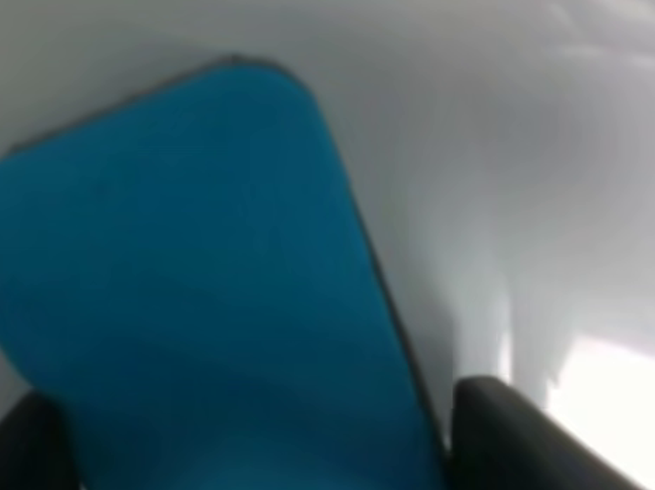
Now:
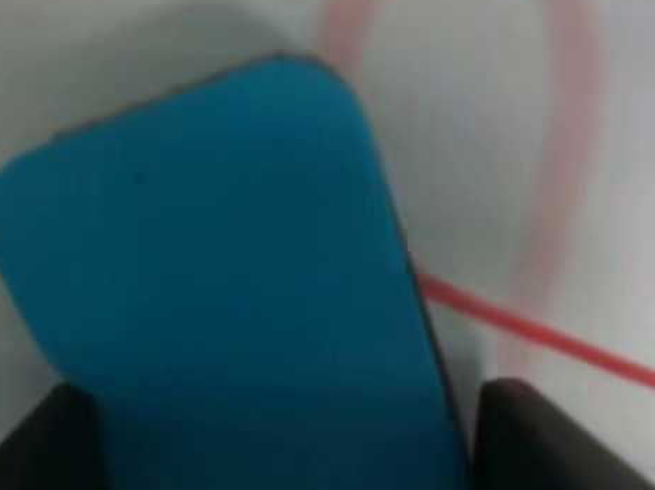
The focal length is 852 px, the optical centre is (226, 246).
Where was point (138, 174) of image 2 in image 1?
moved
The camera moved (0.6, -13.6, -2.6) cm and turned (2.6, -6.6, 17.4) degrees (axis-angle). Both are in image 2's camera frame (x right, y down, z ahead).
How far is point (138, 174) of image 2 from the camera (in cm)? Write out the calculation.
In image 1: it moved, so can't triangulate
Depth by eye ≈ 10.1 cm
